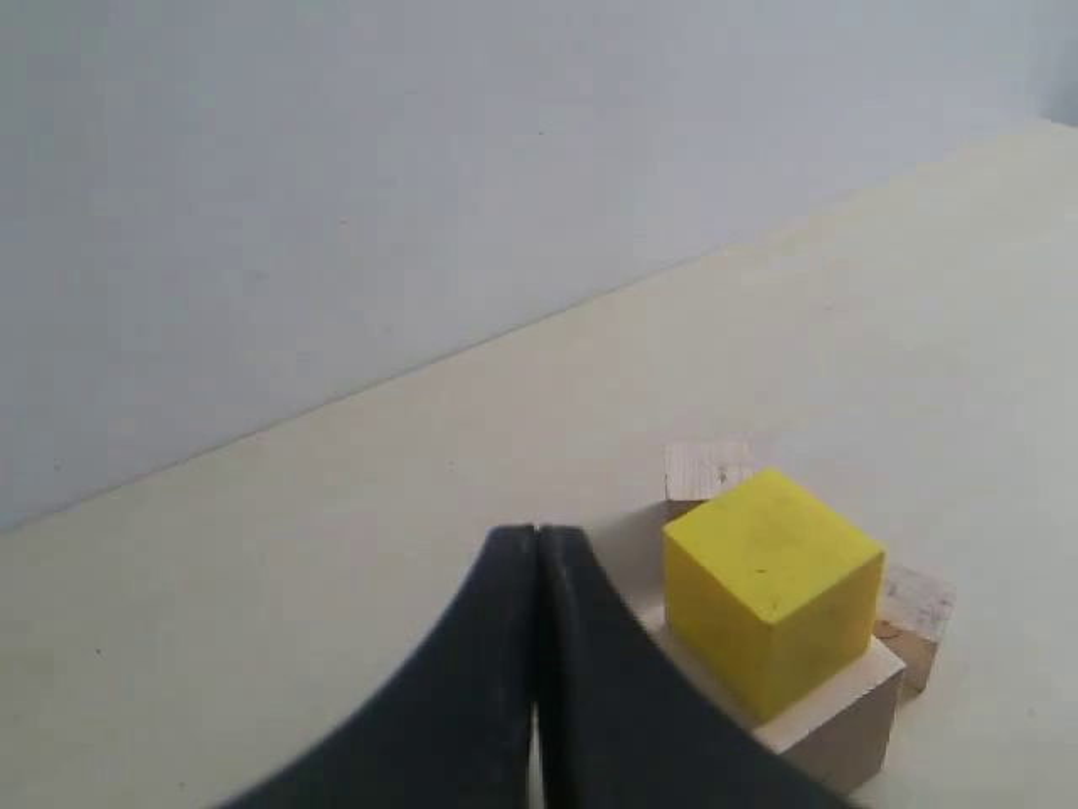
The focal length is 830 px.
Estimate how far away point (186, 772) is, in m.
0.426
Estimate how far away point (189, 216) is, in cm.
54.8
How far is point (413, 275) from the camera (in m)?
0.651
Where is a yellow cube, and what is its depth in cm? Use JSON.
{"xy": [772, 577], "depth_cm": 30.8}
